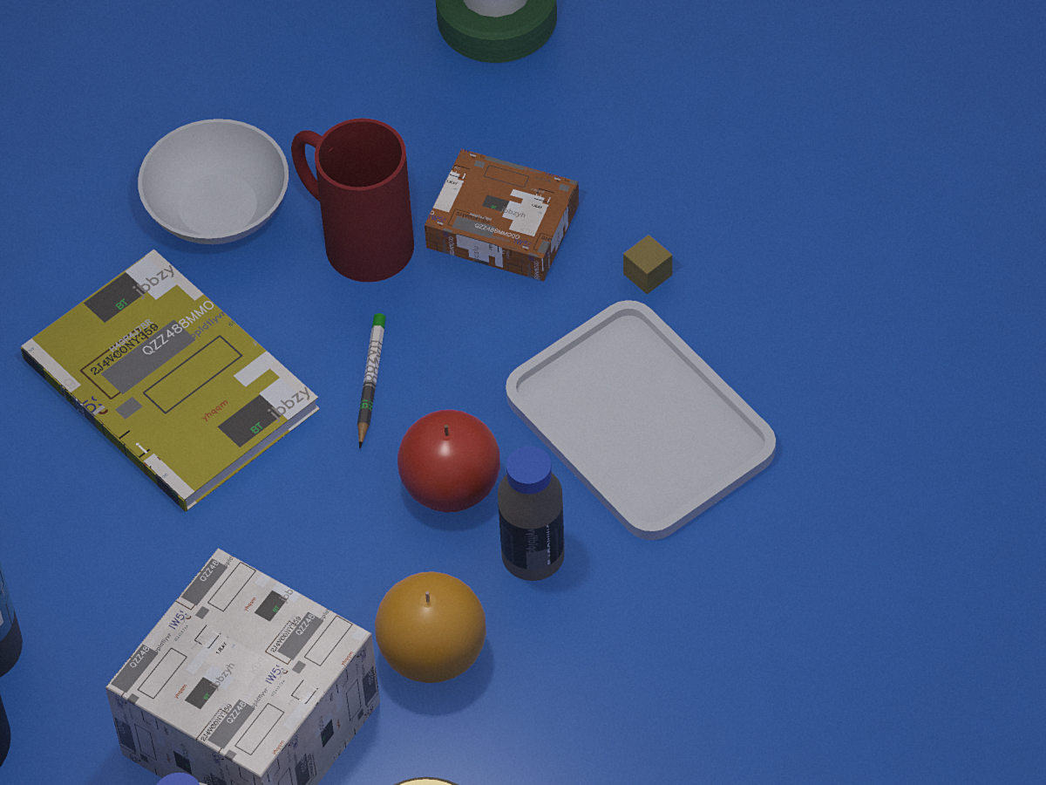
<question>I need the width of the bottle near x=531, y=515.</question>
<answer>0.04 m</answer>
<question>need width of the mug near x=360, y=196</question>
<answer>0.07 m</answer>
<question>Let me know the depth of the mug near x=360, y=196.</question>
<answer>2.55 m</answer>
<question>For my lab report, what is the width of the bowl near x=213, y=180?</question>
<answer>0.11 m</answer>
<question>distance from camera to the tray near x=641, y=419?</question>
<answer>2.55 m</answer>
